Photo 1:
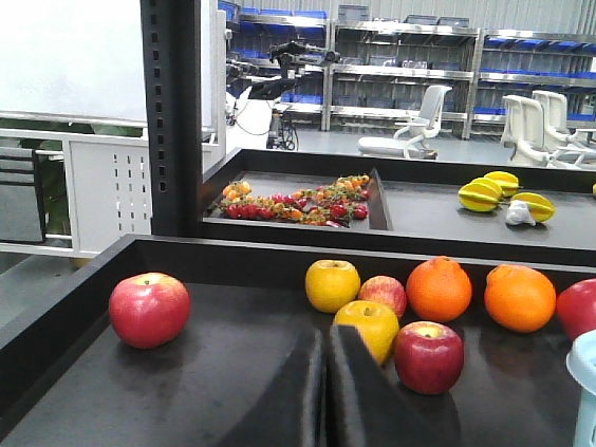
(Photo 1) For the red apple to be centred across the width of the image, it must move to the left.
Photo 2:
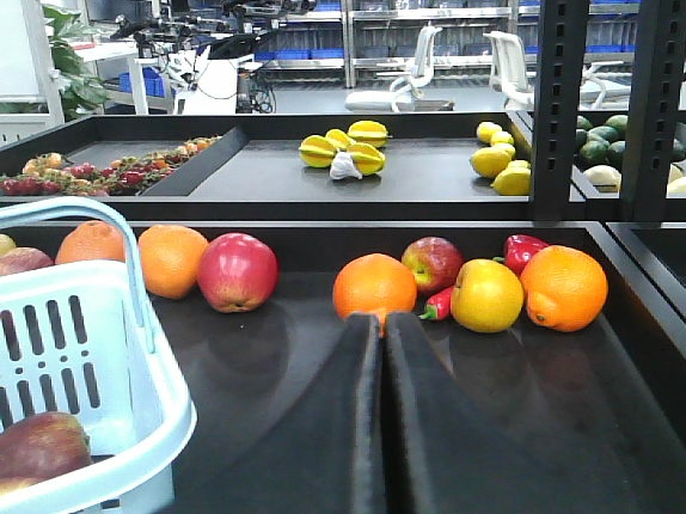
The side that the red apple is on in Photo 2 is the left.
